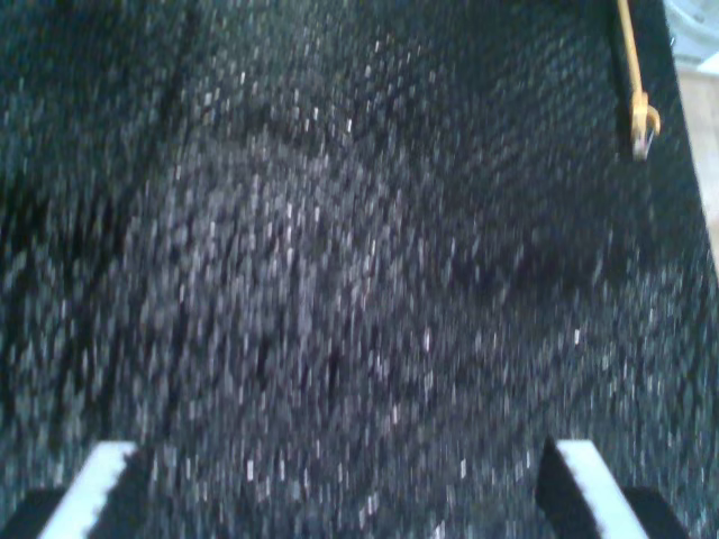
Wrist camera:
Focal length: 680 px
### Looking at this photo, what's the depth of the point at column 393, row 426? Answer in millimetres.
It's about 290mm away.

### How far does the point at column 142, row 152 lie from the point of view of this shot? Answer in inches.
Around 13.4in.

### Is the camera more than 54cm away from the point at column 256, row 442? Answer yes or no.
No

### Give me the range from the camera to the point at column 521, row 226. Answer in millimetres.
360mm from the camera.

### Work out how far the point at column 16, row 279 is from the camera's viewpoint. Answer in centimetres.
The point at column 16, row 279 sits about 29.9cm away.

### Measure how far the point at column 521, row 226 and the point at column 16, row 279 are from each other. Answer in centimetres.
Best guess: 24.3cm.

